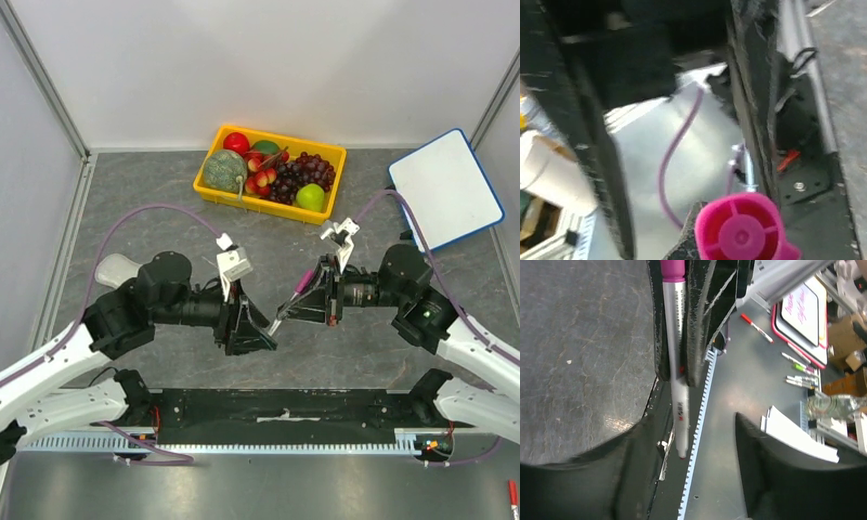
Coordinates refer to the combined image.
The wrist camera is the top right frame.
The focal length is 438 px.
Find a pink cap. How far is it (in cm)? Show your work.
Location: (740, 237)
Edge pixels: (696, 242), (784, 234)
Apparent size = √((784 − 696)² + (242 − 234)²) = 88 px
Physical size ≈ 1.8 cm
Distance from the camera = focal length × physical size / apparent size = 438 × 1.8 / 88 = 9.0 cm
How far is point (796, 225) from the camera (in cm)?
48.9
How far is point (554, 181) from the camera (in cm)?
73.6
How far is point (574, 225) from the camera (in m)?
0.811
